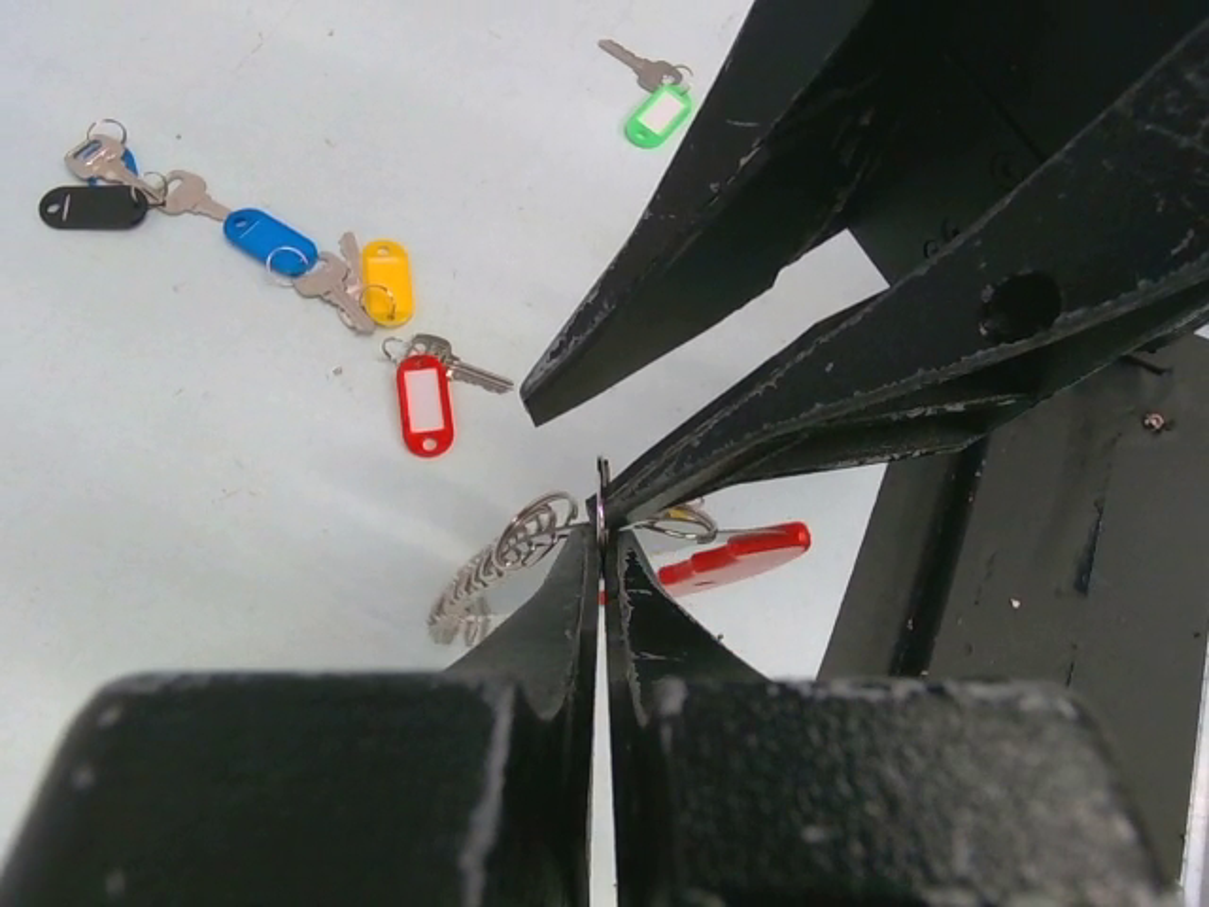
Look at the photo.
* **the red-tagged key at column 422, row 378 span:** 0.047 m
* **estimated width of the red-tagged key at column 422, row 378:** 0.021 m
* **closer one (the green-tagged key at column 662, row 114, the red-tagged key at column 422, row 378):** the red-tagged key
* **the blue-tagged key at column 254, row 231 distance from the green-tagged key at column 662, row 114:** 0.223 m
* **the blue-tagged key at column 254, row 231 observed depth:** 0.346 m
